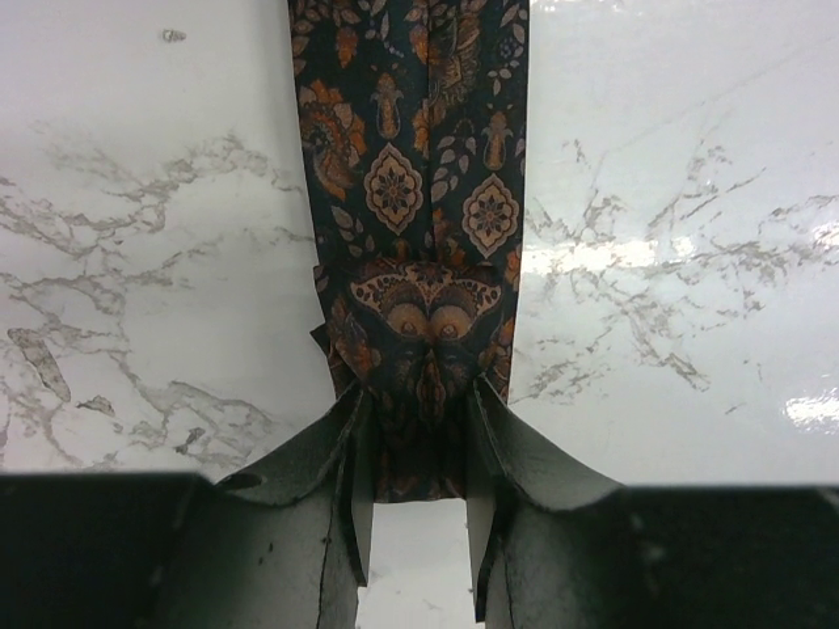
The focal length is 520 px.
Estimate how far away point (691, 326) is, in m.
0.158
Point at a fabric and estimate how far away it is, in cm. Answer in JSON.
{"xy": [412, 85], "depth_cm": 12.6}
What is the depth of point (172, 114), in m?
0.135
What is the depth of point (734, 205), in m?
0.146
